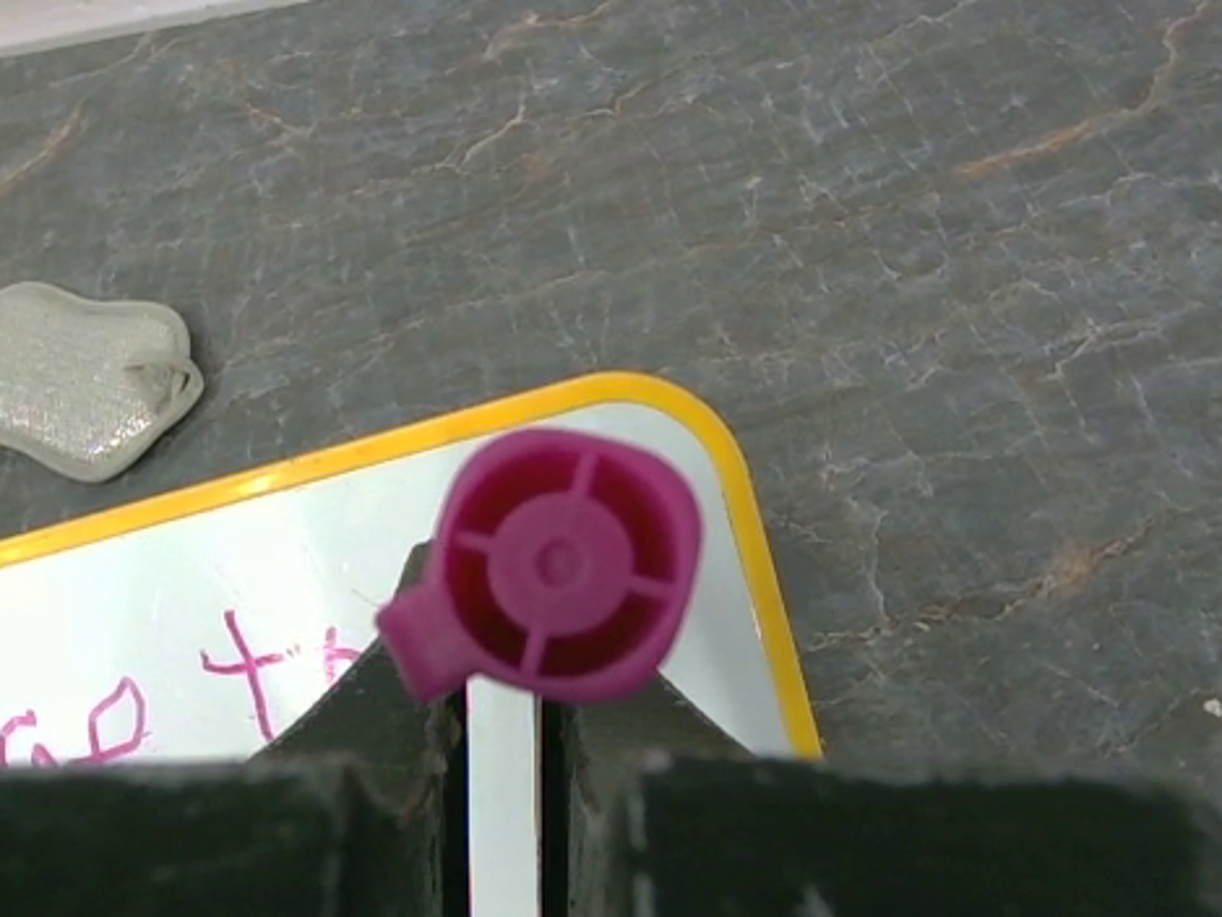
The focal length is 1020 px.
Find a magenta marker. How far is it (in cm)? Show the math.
Pixel: (564, 556)
Edge pixels: (426, 565), (694, 565)
Span in pixels = 694 - 426 = 268 px
Actual span ≈ 1.9 cm
Depth = focal length · actual span / span in pixels = 1020 · 1.9 / 268 = 7.2 cm
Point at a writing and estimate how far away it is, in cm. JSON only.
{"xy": [246, 657], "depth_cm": 22.0}
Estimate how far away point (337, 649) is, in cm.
21.7
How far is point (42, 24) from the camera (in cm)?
63.6
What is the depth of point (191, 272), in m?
0.511
